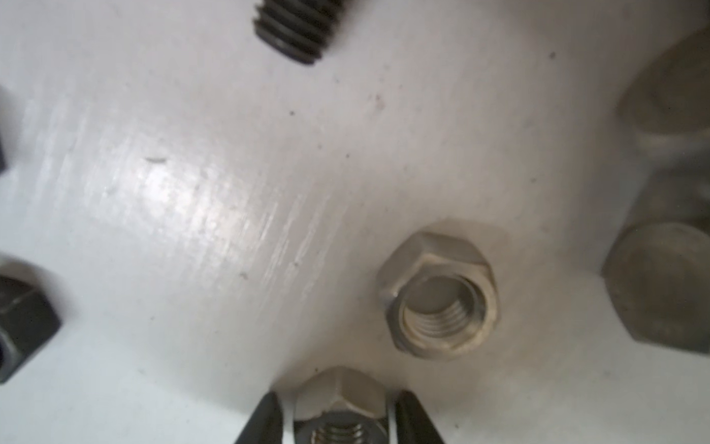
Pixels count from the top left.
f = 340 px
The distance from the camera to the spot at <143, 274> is 8.1 cm.
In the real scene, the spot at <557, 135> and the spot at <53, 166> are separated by 11.0 cm, point to point.
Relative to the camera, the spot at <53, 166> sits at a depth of 7.1 cm.
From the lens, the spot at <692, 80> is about 6.2 cm away.
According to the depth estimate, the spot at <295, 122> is 7.2 cm from the camera.
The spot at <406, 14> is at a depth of 6.6 cm.
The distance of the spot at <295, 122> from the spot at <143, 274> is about 5.2 cm.
